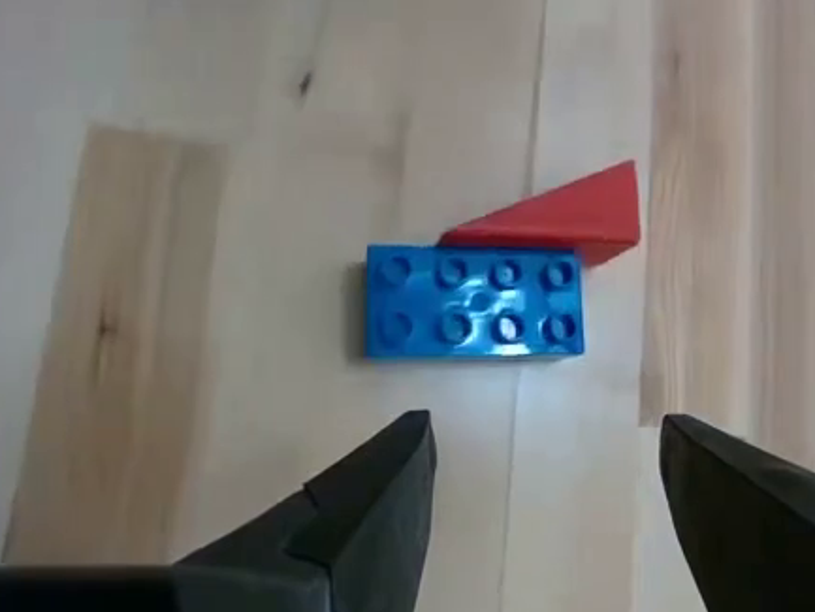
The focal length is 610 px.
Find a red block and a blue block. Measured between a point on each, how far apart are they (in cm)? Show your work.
Red block: at (582, 217), depth ≈ 18.2 cm
Blue block: at (460, 302), depth ≈ 17.9 cm
Offset across the image ≈ 4.4 cm
Depth offset = 18.2 − 17.9 = 0.3 cm
Straight-line distance = √(offset across the image² + depth offset²) = √(4.4² + 0.3²) = 4.4 cm
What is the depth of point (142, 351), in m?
0.168
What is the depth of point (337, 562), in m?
0.061
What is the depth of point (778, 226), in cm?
23.2
